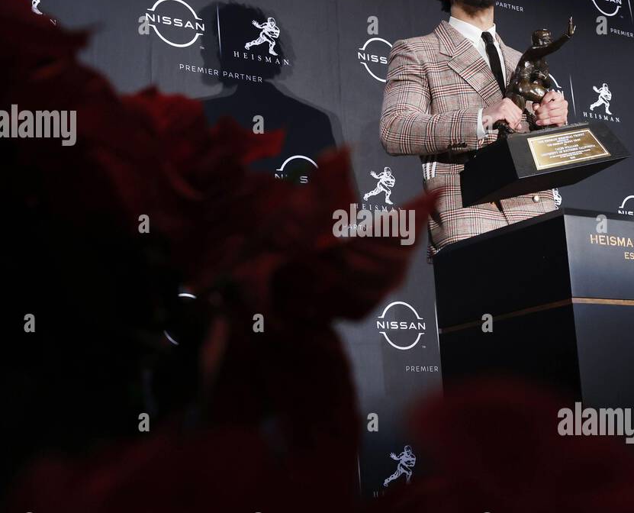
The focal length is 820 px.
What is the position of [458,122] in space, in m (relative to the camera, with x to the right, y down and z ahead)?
(0.27, -0.25, 1.52)

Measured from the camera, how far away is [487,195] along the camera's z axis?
4.13 feet

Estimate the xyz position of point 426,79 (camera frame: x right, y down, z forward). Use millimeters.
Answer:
(245, -393, 1815)

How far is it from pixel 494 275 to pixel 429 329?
1.43 m

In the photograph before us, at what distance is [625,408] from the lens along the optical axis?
1005 mm

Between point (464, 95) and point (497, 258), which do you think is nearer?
point (497, 258)

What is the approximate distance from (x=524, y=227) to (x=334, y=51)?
1780 millimetres

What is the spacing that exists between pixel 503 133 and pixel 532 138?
0.25 m

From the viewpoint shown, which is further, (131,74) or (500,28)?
(500,28)

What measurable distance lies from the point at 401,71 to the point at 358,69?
3.52ft

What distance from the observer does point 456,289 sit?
1367 mm

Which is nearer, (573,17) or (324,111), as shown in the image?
(324,111)

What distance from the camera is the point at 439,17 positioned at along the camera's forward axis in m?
3.03

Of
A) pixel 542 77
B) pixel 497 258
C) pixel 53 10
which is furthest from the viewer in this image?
pixel 53 10

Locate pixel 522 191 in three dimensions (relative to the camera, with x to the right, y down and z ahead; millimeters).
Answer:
(315, -100, 1238)

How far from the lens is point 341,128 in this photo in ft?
9.10

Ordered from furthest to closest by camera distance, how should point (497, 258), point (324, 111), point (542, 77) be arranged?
point (324, 111)
point (542, 77)
point (497, 258)

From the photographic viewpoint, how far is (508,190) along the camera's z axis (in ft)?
4.03

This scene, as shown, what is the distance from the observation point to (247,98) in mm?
2636

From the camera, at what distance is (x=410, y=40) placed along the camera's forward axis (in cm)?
186

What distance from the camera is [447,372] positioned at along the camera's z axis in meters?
1.45

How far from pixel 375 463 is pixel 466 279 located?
105 cm

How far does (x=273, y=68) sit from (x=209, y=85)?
0.75ft
